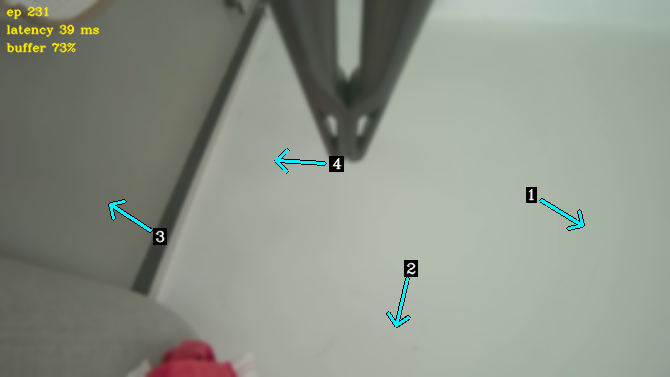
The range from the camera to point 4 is 740 millimetres.
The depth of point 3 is 556 millimetres.
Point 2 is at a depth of 546 millimetres.
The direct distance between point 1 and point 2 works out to 450 millimetres.
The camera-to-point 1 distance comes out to 589 millimetres.
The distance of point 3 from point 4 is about 352 millimetres.
